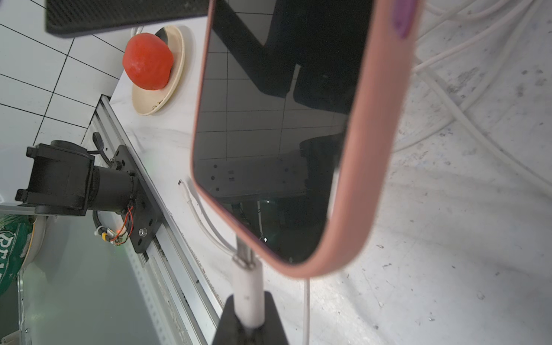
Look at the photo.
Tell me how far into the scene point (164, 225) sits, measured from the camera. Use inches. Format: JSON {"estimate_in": 13.6}
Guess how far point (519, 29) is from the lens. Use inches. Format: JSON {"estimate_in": 6.8}
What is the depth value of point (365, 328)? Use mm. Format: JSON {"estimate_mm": 193}
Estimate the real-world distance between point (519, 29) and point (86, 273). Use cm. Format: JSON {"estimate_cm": 63.5}
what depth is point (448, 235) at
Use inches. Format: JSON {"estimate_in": 7.0}
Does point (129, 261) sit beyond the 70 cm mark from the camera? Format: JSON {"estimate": false}
